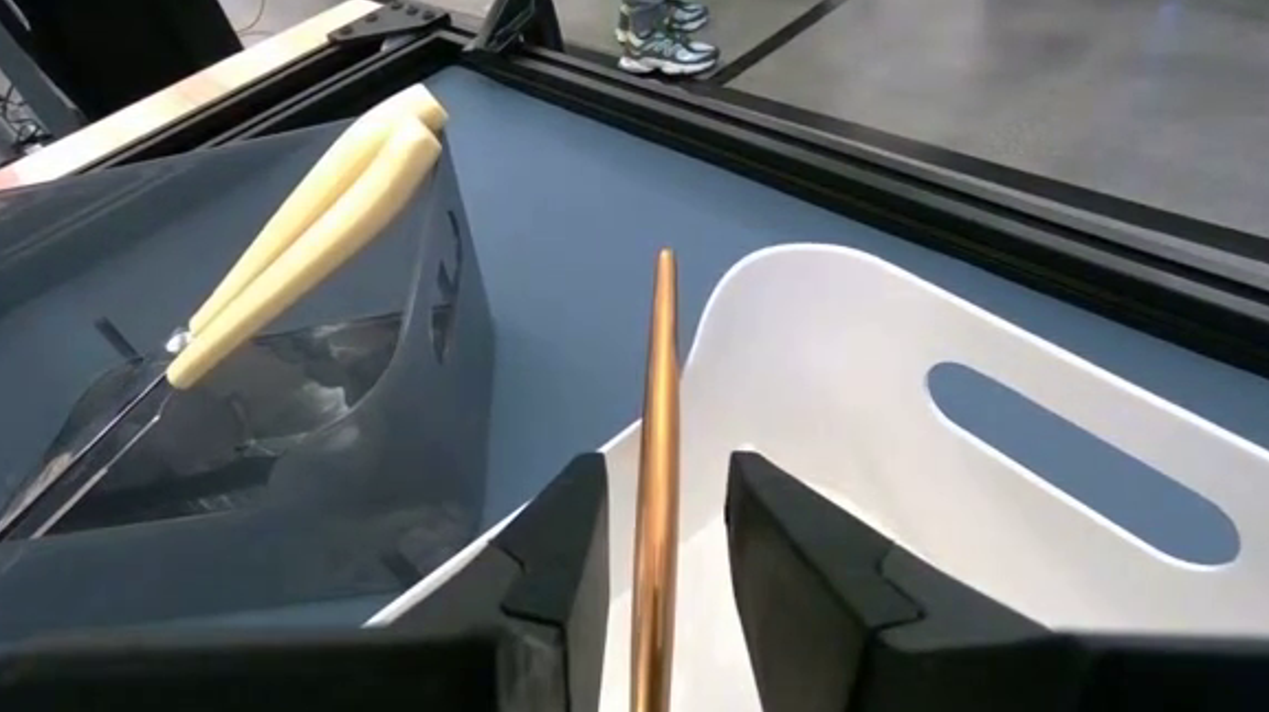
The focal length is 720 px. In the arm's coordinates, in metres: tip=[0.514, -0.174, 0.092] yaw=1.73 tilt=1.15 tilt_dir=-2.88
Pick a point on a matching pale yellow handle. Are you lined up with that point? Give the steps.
Matching pale yellow handle: at (377, 194)
Spot straight below the gripper: (723, 709)
Offset right in the picture ≈ -0.078 m
Offset up in the picture ≈ 0.118 m
Picture right, in the arm's axes = (cos(yaw), sin(yaw)) = (cos(1.73), sin(1.73)) = (-0.159, 0.987)
Picture up, in the arm's axes = (-sin(yaw), cos(yaw)) = (-0.987, -0.159)
Move = offset right × picture right + offset up × picture up = -0.078 × (-0.159, 0.987) + 0.118 × (-0.987, -0.159) = (-0.104, -0.096) m
Target = tip + move = (0.514, -0.174) + (-0.104, -0.096) = (0.410, -0.270) m
Distance to move = √((-0.104)² + (-0.096)²) = 0.142 m
Lined up (within 0.02 m)? 0.142 ≥ 0.02, so no
